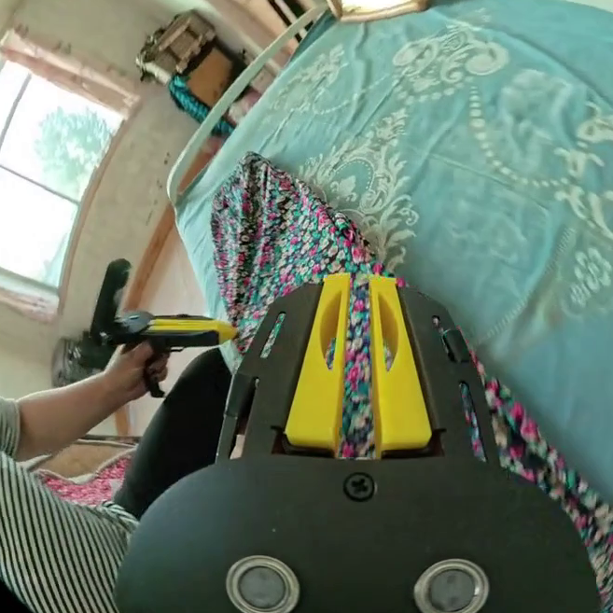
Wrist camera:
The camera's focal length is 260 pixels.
How far off is the point at (x=216, y=311) from whoever took this picture? 0.496 m
The point at (x=250, y=208) is further than the point at (x=409, y=518) by how much? 0.449 m
If you measured straight from the point at (x=531, y=164) to the point at (x=553, y=193) with a ruler, what would you get? 0.045 m
What's the distance from my viewpoint to the point at (x=446, y=281)? 0.237 m
How much distance separates the camera from the point at (x=553, y=193)? 0.168 m
what is distance of the point at (x=531, y=164) to the camera 0.185 m
